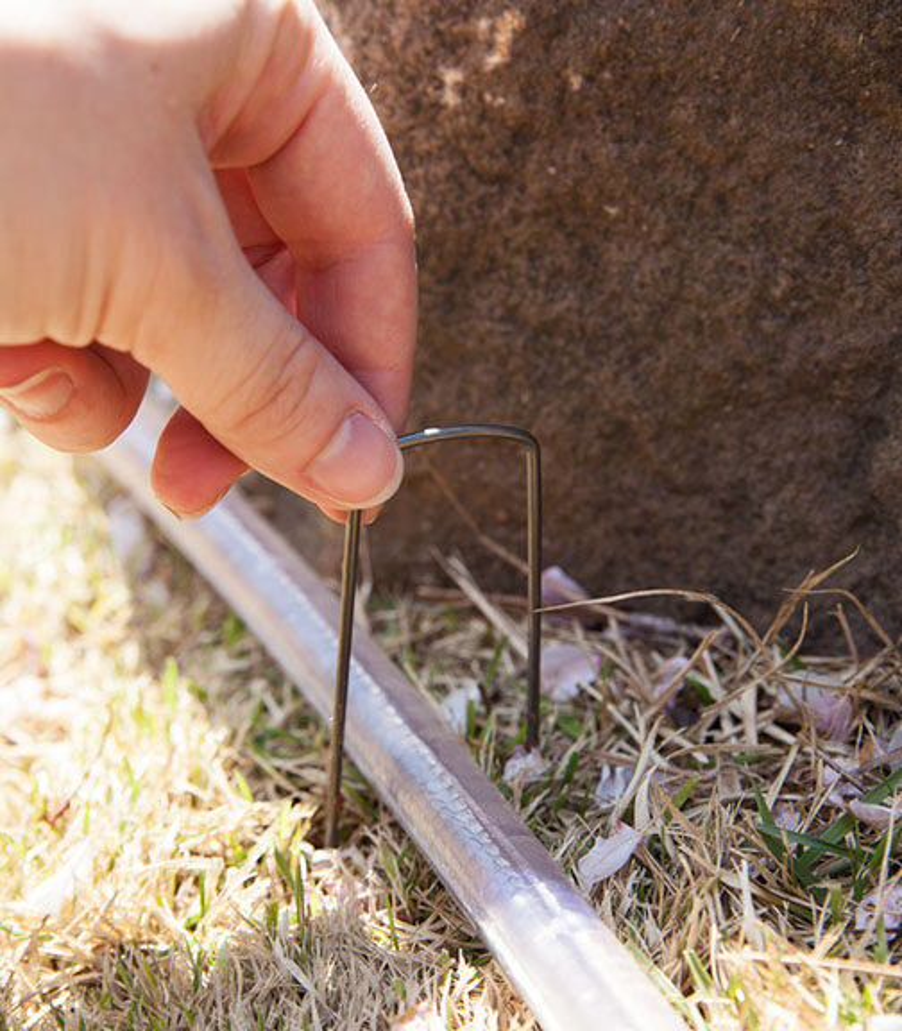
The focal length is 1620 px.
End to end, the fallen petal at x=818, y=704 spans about 1.7 centimetres.
